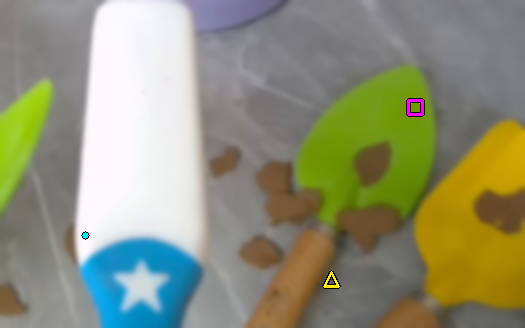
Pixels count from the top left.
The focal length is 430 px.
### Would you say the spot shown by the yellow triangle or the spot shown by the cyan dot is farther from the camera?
Of the spot shown by the yellow triangle and the spot shown by the cyan dot, the camera is farther from the spot shown by the yellow triangle.

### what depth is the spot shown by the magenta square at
The spot shown by the magenta square appears at a camera distance of 12.2 inches.

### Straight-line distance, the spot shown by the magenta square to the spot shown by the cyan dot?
The distance from the spot shown by the magenta square to the spot shown by the cyan dot is 10.0 inches.

